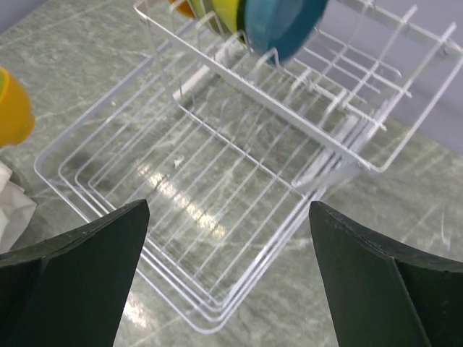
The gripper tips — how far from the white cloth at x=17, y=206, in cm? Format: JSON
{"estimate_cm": 44.5}

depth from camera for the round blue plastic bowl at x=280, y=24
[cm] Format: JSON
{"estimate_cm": 26.8}

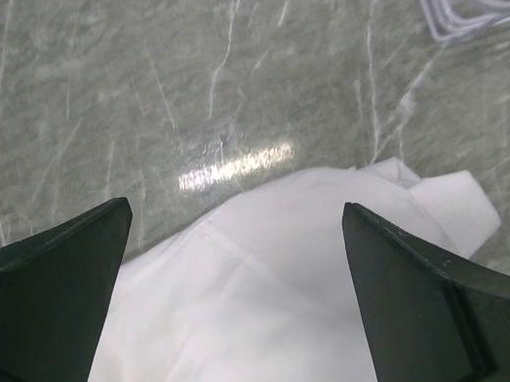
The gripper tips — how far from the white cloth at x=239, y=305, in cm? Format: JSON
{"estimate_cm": 17.5}

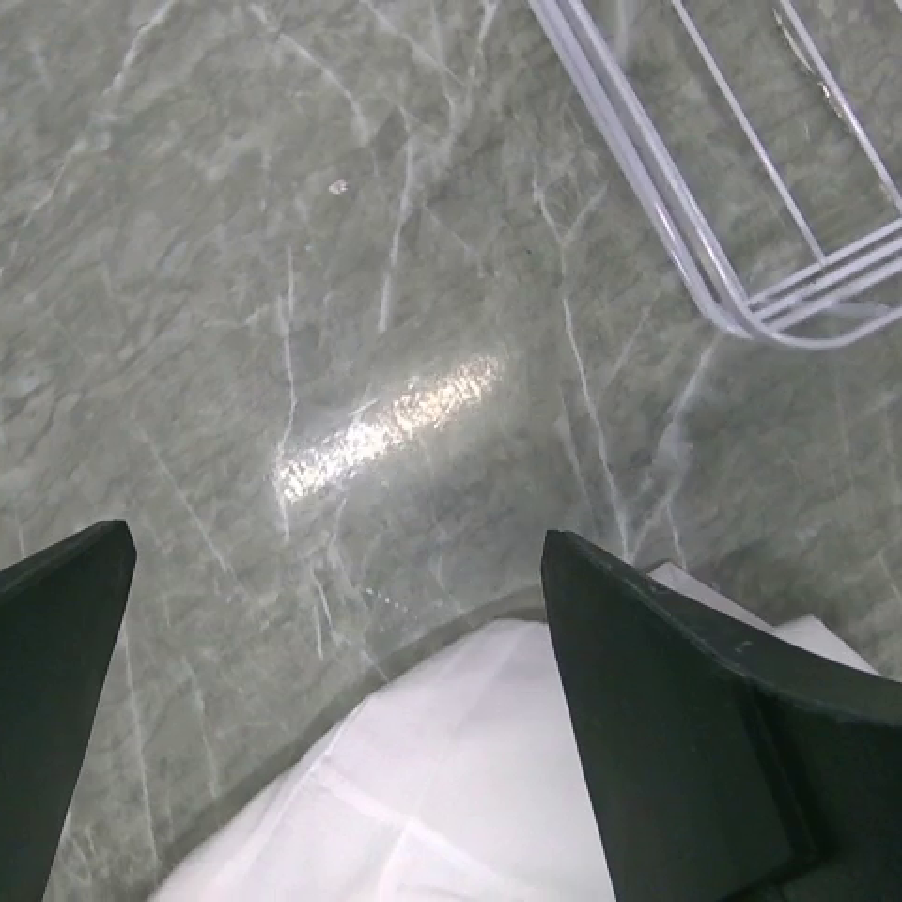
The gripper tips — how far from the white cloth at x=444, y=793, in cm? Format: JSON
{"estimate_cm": 18.2}

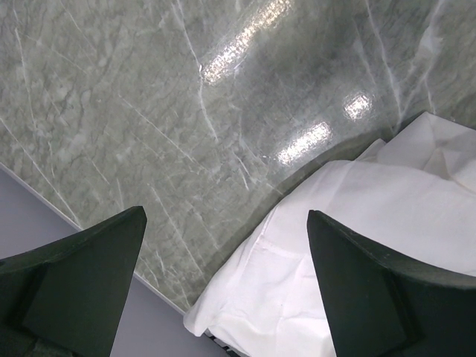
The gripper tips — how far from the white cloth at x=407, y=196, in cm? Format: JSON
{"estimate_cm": 13.2}

